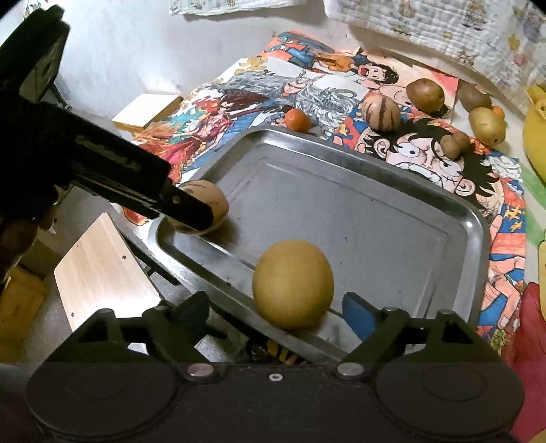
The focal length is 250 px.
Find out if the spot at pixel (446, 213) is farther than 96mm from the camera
yes
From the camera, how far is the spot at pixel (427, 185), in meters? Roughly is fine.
0.23m
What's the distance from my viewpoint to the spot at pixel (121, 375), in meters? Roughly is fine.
0.05m
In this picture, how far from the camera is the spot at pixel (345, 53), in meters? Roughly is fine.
0.42m
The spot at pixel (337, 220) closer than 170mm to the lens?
no
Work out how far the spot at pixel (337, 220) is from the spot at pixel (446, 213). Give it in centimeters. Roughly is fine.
12cm
